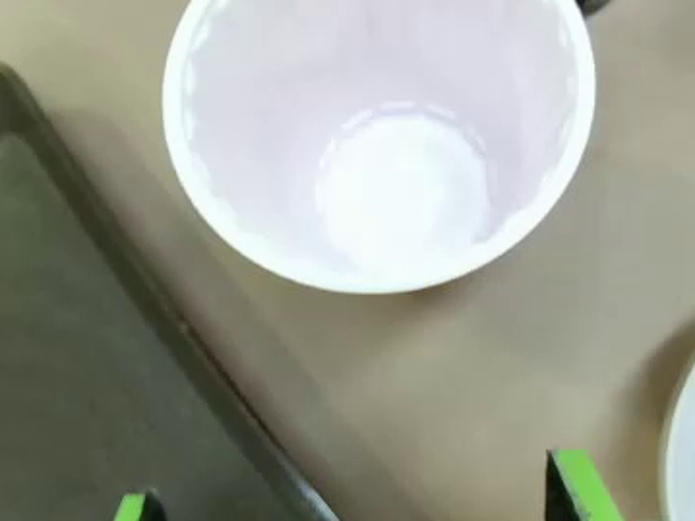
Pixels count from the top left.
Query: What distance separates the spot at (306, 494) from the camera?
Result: 8.2 in.
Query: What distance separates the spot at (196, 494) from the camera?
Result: 9.0 in.
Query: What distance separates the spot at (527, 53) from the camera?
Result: 7.3 in.
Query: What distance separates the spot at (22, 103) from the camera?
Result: 9.1 in.
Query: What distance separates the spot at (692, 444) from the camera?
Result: 8.0 in.
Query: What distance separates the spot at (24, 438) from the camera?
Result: 9.2 in.
